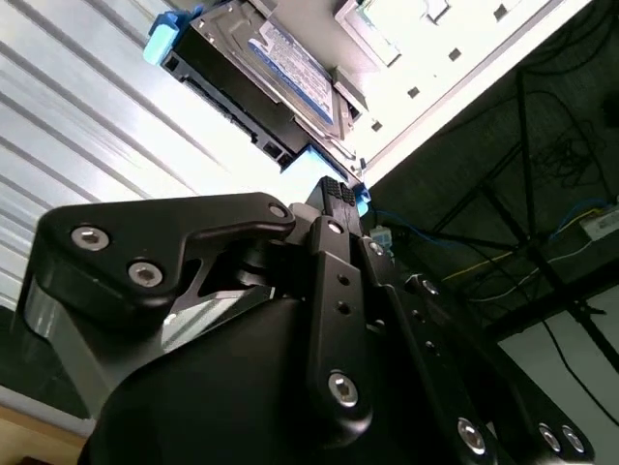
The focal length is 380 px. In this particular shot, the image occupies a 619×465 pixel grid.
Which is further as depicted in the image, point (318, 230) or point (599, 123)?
point (599, 123)

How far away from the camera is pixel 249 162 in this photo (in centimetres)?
35.0

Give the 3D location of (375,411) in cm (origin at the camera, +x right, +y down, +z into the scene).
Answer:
(1.3, 3.4, 7.2)

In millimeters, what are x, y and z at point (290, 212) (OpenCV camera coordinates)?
(-5, -5, 117)

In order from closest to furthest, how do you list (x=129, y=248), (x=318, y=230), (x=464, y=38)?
1. (x=129, y=248)
2. (x=318, y=230)
3. (x=464, y=38)

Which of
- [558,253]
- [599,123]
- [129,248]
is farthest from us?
[558,253]

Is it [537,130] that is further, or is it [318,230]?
[537,130]

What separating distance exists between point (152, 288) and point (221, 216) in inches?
1.28

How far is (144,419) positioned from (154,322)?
21 millimetres

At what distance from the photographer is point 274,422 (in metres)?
0.062

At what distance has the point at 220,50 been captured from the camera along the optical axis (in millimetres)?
152

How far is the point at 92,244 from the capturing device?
0.071 meters

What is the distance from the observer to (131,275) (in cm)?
6.9

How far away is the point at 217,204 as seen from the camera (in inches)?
3.98

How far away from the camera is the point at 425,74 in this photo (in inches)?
11.92

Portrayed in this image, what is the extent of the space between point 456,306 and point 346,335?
55 millimetres

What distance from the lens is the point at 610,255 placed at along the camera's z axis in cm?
142.7

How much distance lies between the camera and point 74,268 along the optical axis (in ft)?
0.215

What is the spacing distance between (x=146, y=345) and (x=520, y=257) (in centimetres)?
159.9

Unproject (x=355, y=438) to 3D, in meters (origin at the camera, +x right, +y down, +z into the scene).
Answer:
(0.008, 0.034, 0.061)

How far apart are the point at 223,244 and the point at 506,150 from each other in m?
1.306

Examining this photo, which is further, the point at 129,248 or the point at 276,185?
the point at 276,185

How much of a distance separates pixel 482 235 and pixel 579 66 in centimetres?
58.5
